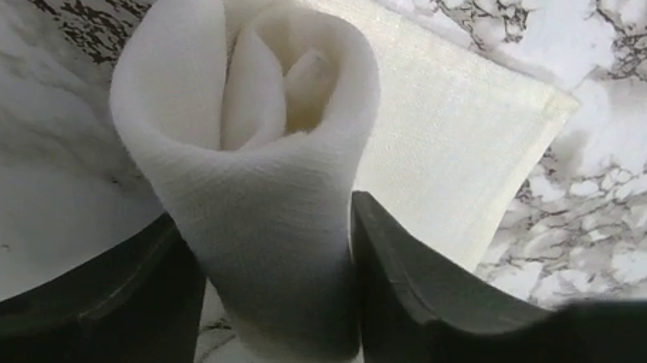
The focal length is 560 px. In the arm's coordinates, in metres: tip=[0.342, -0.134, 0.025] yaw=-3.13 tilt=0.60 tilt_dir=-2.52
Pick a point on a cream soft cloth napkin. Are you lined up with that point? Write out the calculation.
Cream soft cloth napkin: at (273, 92)
Spot straight below the gripper: (279, 204)
Gap right in the image ≈ -0.005 m
Gap up in the image ≈ 0.039 m
Image right, in the arm's axes = (cos(yaw), sin(yaw)) = (cos(-3.13), sin(-3.13)) = (-1.000, -0.012)
Image up, in the arm's axes = (-sin(yaw), cos(yaw)) = (0.012, -1.000)
Move = gap right × image right + gap up × image up = -0.005 × (-1.000, -0.012) + 0.039 × (0.012, -1.000) = (0.005, -0.039) m
Target = tip + move = (0.342, -0.134) + (0.005, -0.039) = (0.347, -0.173) m
Distance to move = √(0.005² + (-0.039)²) = 0.039 m
Lined up (within 0.02 m)? 0.039 ≥ 0.02, so no
